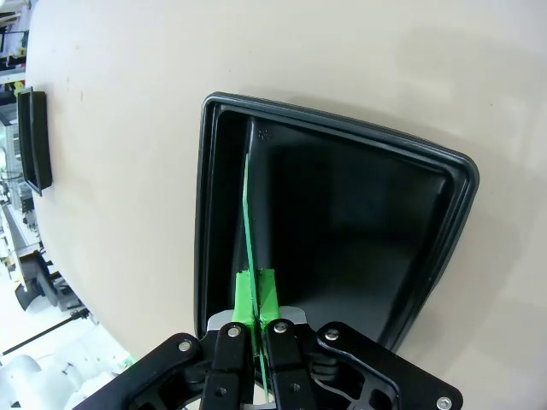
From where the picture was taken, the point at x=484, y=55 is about 10.1 cm away.
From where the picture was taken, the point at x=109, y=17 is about 23.5 cm away.
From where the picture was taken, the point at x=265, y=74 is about 16.5 cm away.
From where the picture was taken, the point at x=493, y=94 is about 10.5 cm away.
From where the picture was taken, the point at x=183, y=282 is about 26.9 cm away.
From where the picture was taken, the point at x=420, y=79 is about 12.2 cm away.
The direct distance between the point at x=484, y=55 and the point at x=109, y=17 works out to 31.8 cm.
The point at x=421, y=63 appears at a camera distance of 11.9 cm.
